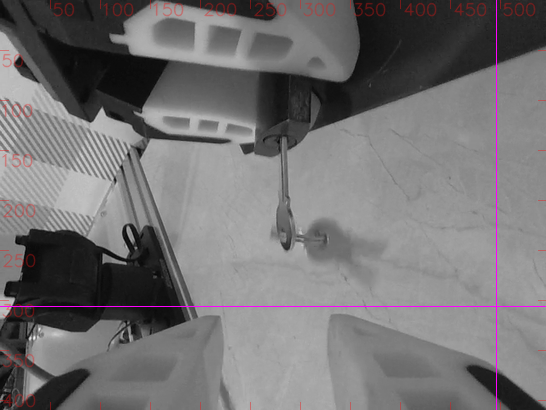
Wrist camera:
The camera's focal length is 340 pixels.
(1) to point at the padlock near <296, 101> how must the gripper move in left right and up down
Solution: 0.6 centimetres right, then 5.7 centimetres up
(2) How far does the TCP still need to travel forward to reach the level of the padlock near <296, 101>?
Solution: about 3.3 centimetres
